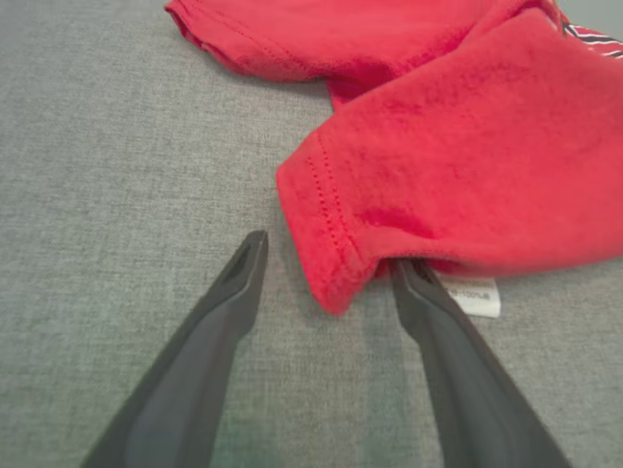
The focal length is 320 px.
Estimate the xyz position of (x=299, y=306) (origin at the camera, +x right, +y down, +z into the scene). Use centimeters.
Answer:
(-0.4, 2.3, 10.4)

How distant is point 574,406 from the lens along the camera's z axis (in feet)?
0.340

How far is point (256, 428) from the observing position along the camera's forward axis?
8.9 centimetres

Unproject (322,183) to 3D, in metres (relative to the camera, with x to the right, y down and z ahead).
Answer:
(0.004, -0.016, 0.099)

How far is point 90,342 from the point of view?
0.092m

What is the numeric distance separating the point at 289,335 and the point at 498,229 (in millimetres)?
77

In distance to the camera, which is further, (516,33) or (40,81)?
(40,81)

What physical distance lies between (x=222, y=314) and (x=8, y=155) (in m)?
0.109

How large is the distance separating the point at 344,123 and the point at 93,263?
92mm

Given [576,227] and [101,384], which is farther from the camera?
[576,227]

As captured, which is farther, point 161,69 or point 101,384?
point 161,69

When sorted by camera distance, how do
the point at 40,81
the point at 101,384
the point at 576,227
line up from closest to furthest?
the point at 101,384
the point at 576,227
the point at 40,81

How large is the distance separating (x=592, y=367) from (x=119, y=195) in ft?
0.592

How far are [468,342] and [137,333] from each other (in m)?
0.089

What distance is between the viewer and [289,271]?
10.8 centimetres

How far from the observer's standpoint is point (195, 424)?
2.41 inches

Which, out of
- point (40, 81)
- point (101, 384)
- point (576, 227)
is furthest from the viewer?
point (40, 81)

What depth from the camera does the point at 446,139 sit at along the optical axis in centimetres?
10.6

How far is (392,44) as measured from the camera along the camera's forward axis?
0.133 m

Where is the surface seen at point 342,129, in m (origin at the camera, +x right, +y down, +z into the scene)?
(0.010, -0.034, 0.102)

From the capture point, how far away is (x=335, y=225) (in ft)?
0.315

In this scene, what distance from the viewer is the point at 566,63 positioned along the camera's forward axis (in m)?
0.109
